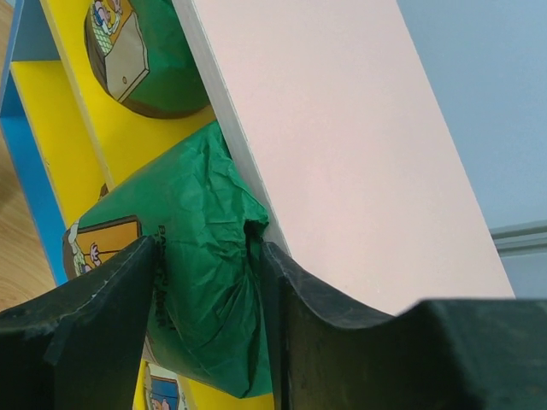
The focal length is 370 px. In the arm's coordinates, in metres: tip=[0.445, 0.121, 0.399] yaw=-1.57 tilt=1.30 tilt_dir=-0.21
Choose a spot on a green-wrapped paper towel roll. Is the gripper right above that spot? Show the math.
Green-wrapped paper towel roll: at (204, 196)
Where the gripper would land: (206, 247)
Gap right in the picture ≈ -0.008 m
Gap up in the picture ≈ 0.016 m
Picture right, in the arm's axes = (cos(yaw), sin(yaw)) = (cos(-1.57), sin(-1.57)) = (0.001, -1.000)
Picture up, in the arm's axes = (-sin(yaw), cos(yaw)) = (1.000, 0.001)
Move = gap right × picture right + gap up × picture up = -0.008 × (0.001, -1.000) + 0.016 × (1.000, 0.001) = (0.016, 0.008) m
Target = tip + move = (0.445, 0.121) + (0.016, 0.008) = (0.461, 0.129) m
Length of the move = √(0.016² + 0.008²) = 0.018 m
Lined up (within 0.02 m)? 0.018 < 0.02, so yes
